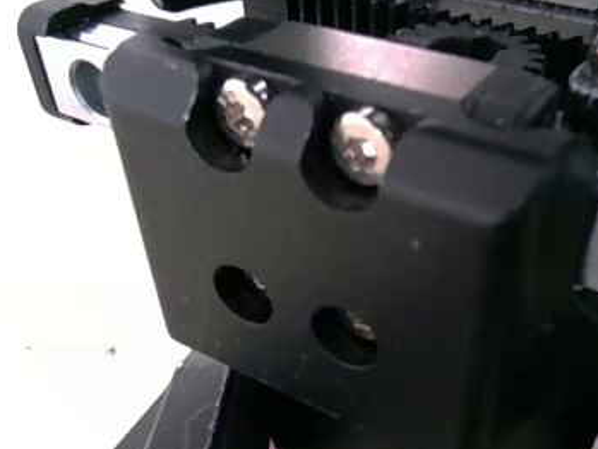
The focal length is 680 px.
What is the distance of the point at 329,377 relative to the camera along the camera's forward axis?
58 millimetres

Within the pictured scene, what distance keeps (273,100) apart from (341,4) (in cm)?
2.5

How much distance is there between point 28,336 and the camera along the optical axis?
0.393 ft

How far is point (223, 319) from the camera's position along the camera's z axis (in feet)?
0.203

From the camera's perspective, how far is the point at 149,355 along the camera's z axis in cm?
11.3

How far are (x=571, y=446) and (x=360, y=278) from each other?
0.123ft

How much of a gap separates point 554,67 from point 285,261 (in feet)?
0.110

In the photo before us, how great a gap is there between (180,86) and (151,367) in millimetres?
65

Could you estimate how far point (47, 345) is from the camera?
0.118 meters

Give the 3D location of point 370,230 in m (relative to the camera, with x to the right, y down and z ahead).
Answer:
(0.005, 0.000, 0.051)

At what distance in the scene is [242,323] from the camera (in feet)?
0.199

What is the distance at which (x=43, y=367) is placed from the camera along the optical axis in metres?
0.114

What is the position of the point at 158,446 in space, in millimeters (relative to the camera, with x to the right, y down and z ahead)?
(-14, 21, 65)

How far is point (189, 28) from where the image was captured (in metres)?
0.066

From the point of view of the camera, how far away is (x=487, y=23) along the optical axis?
0.067 m

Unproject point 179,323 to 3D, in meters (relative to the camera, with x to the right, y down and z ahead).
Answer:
(-0.011, 0.009, 0.065)
